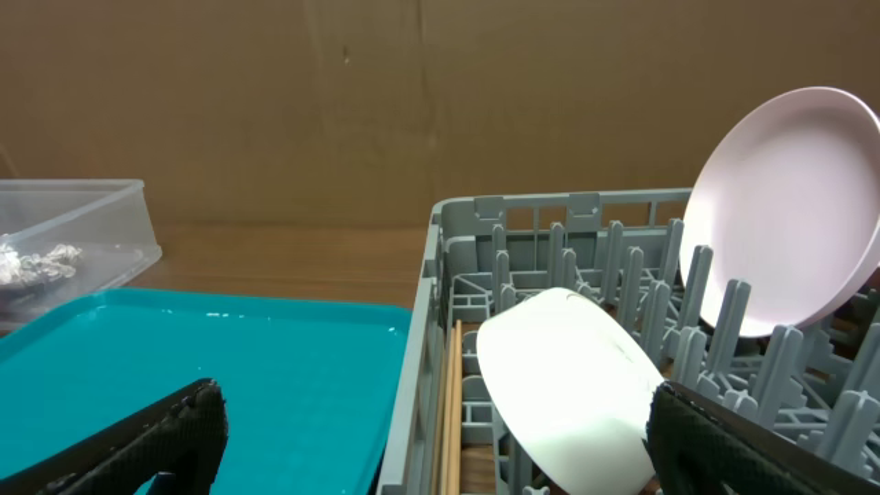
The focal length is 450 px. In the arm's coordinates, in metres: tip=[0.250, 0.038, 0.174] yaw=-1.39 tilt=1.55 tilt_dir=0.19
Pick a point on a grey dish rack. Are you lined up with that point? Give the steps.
Grey dish rack: pixel (802, 387)
Going straight down, the gripper lands: below the picture
Offset right in the picture ≈ 0.230 m
Offset up in the picture ≈ 0.154 m
Picture right, in the arm's axes = (cos(yaw), sin(yaw)) = (cos(-1.39), sin(-1.39)) = (0.180, -0.984)
Picture up, in the arm's axes = (-sin(yaw), cos(yaw)) = (0.984, 0.180)
Move = offset right × picture right + offset up × picture up = 0.230 × (0.180, -0.984) + 0.154 × (0.984, 0.180) = (0.193, -0.199) m
Target = tip + move = (0.250, 0.038) + (0.193, -0.199) = (0.443, -0.161) m
Distance to move = √(0.193² + (-0.199)²) = 0.277 m
Lined up (within 0.02 m)? 0.277 ≥ 0.02, so no
